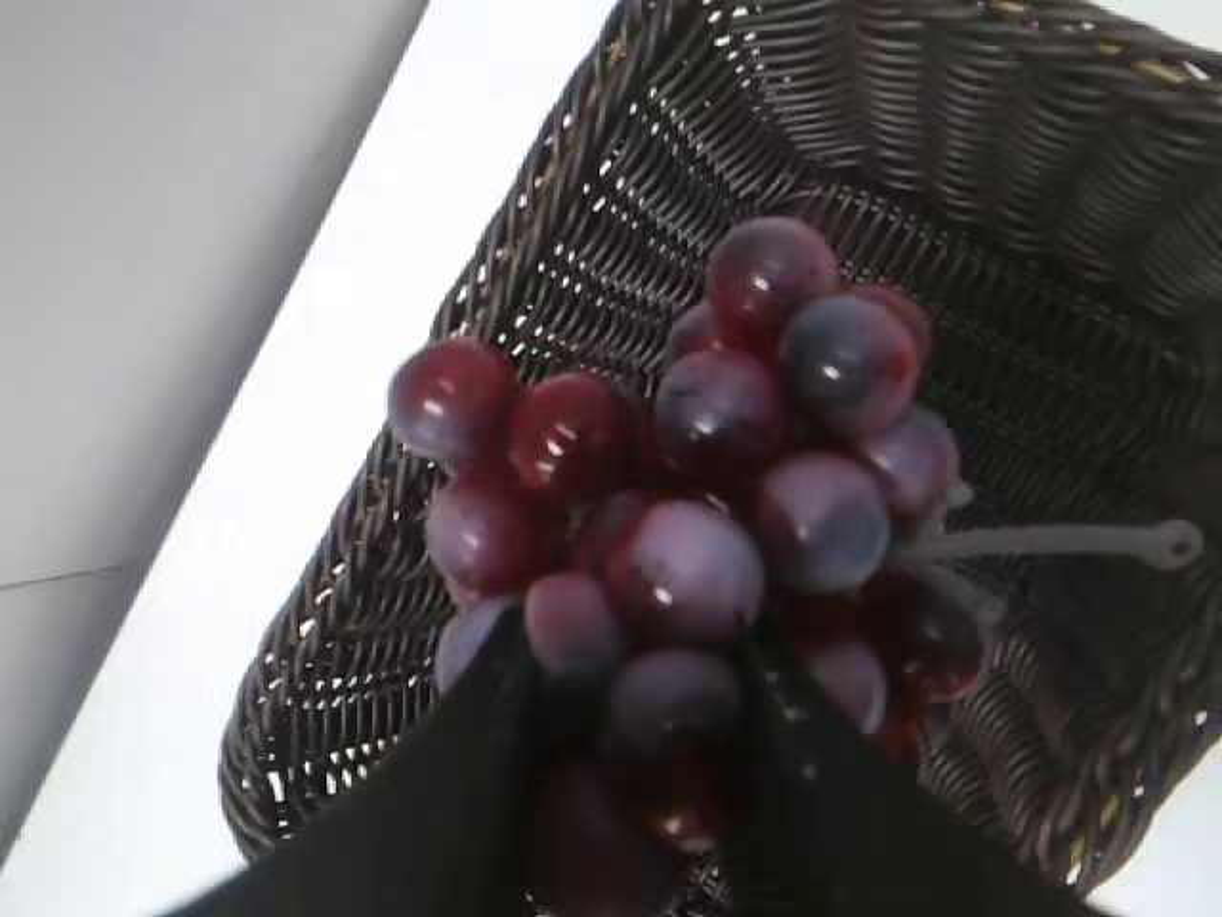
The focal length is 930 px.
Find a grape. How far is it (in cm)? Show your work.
Position in the image: (451, 396)
Opposite edges: (432, 459), (469, 339)
Apparent size = sqrt((469 - 432)^2 + (459 - 339)^2) = 126 px
Real size: about 1.9 cm
Depth = focal length * real size / apparent size = 930 * 1.9 / 126 = 14.0 cm
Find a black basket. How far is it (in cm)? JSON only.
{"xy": [1012, 161], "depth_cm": 25.8}
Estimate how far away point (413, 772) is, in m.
0.080
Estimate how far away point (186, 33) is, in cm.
36.8
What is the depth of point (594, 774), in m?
0.099
